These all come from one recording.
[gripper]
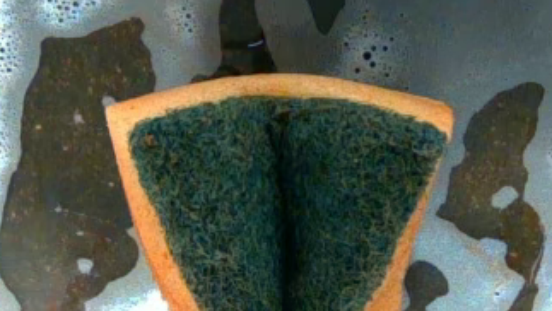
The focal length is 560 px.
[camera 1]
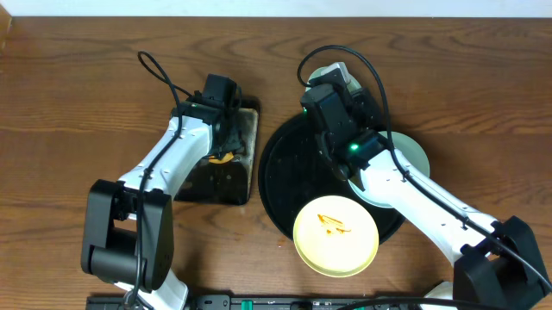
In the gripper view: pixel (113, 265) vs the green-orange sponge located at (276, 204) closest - the green-orange sponge located at (276, 204)
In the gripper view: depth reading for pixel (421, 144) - 0.090 m
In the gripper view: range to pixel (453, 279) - 0.136 m
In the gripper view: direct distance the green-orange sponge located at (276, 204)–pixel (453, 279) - 0.068 m
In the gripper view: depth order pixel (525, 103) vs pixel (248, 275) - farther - pixel (525, 103)
